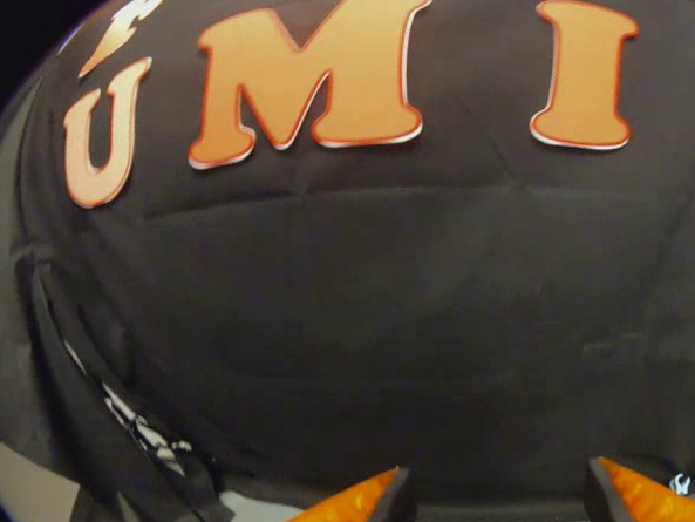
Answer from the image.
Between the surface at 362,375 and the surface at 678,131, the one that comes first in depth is the surface at 678,131.
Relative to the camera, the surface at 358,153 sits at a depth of 583mm.
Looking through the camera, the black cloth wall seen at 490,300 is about 617mm away.
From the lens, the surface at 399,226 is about 609mm away.
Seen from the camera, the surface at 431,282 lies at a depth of 628mm.
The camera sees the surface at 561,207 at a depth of 539mm.
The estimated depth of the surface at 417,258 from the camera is 620mm.
